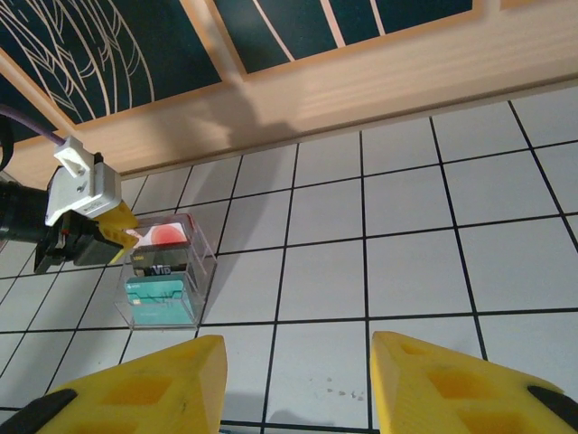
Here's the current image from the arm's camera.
### Is the wooden rail at <361, 80> farther from the camera than the surface at <133, 392>, or is it the other way around?
The wooden rail at <361, 80>.

### Which of the surface at <52, 406> and the surface at <489, 212> is at the greater distance from the camera?
The surface at <489, 212>.

### Who's farther from the camera here, the surface at <548, 262> or the surface at <197, 202>?
The surface at <197, 202>.

### Is the surface at <473, 200> out past 200mm from the camera?
Yes.

